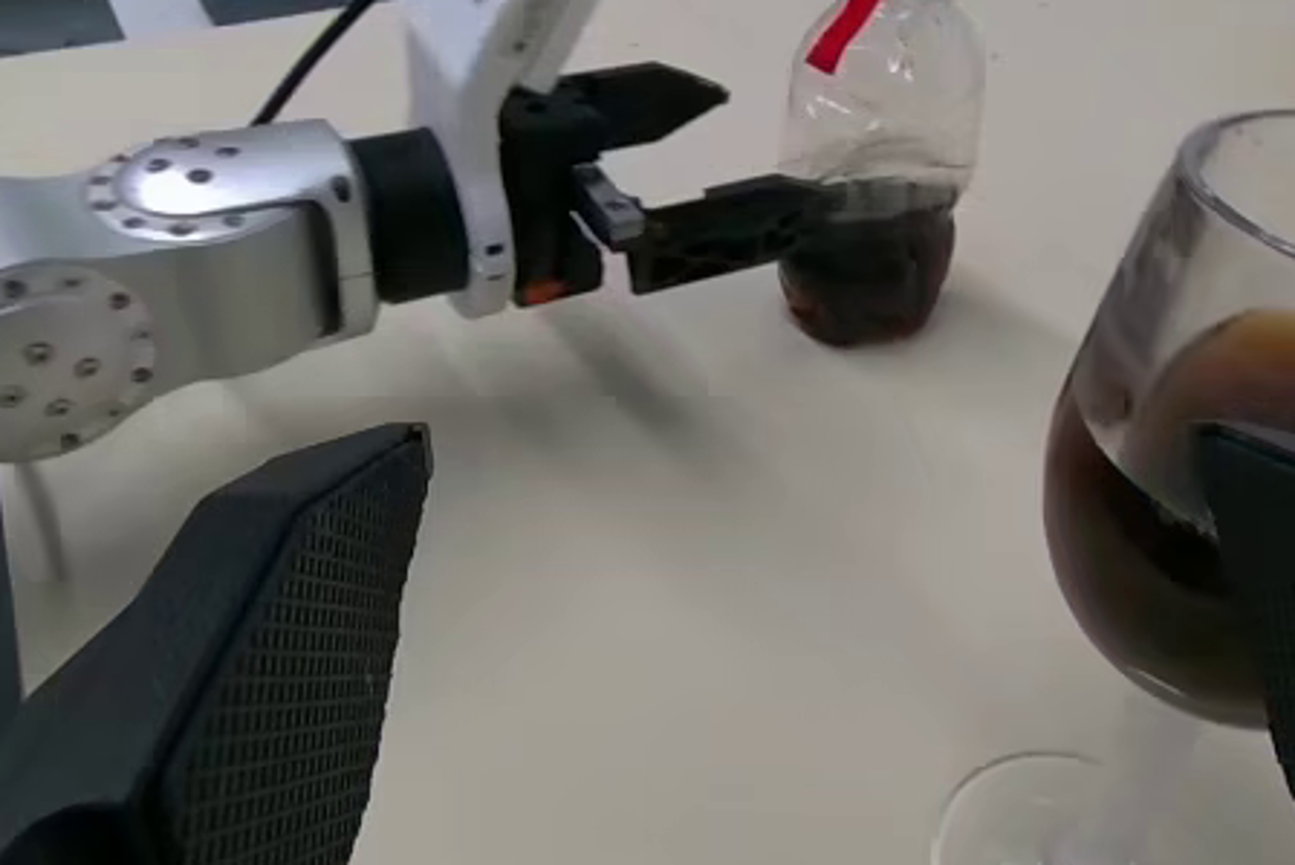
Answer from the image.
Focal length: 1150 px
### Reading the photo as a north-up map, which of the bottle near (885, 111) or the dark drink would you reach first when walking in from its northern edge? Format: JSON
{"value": "the bottle"}

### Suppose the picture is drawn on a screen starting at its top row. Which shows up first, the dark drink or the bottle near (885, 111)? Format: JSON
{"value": "the bottle"}

